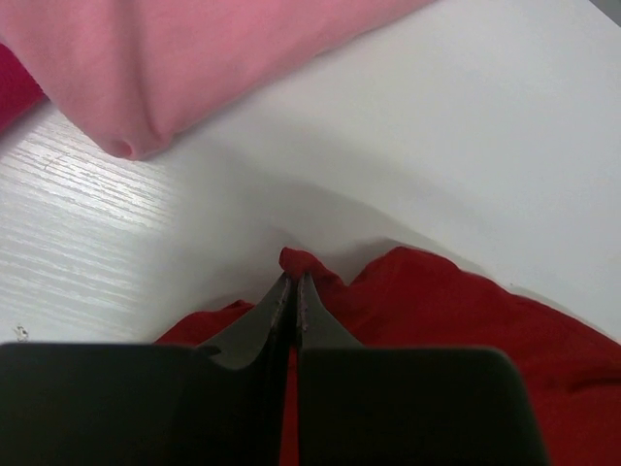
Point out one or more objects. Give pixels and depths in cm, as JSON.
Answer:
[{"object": "dark red cloth", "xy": [320, 277], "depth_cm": 18.4}]

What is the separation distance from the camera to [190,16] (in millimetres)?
132

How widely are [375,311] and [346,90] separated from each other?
0.115 meters

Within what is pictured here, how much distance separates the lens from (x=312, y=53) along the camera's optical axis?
0.544ft

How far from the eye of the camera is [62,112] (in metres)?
0.125

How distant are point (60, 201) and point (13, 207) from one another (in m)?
0.018

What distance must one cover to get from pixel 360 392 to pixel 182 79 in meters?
0.140

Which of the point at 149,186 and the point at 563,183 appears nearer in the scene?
the point at 149,186

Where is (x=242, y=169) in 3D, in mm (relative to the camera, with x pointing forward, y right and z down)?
(181, -32, -32)

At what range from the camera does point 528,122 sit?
22.6 cm

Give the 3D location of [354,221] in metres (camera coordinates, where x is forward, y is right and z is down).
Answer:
(0.201, 0.023, -0.008)

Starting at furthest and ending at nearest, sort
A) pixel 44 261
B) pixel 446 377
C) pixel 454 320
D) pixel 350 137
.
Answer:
1. pixel 454 320
2. pixel 350 137
3. pixel 44 261
4. pixel 446 377

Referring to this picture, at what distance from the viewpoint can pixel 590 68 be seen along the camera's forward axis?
23.5 cm

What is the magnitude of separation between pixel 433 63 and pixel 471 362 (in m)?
0.205

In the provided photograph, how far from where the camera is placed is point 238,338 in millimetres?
85

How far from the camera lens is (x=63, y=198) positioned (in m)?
0.161

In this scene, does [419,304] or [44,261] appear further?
[419,304]

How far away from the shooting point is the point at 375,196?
203 mm
